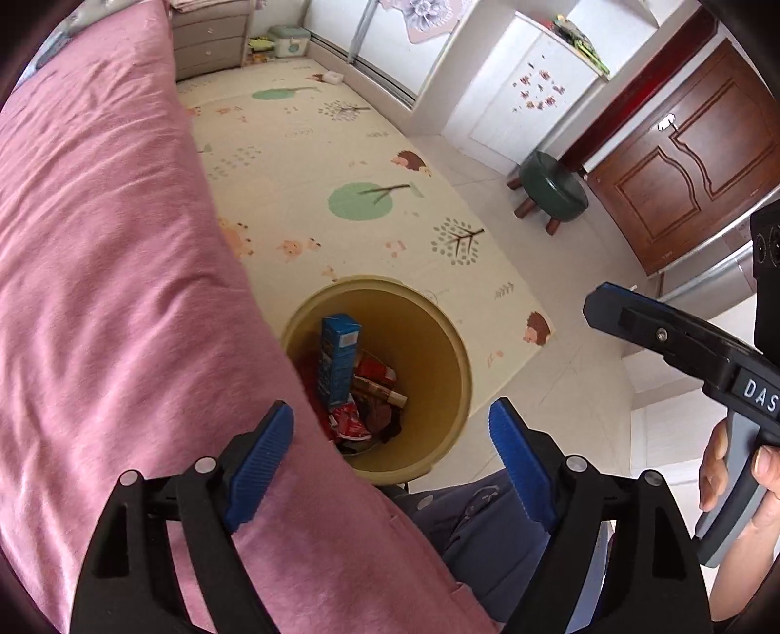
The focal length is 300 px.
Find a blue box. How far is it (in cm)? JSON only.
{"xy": [340, 335], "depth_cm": 45.9}
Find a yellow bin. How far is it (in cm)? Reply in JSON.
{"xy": [407, 331], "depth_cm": 53.0}
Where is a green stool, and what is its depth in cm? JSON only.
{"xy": [554, 190], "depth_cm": 95.7}
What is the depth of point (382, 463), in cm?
42.7
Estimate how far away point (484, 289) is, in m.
0.891
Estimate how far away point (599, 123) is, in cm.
126.7
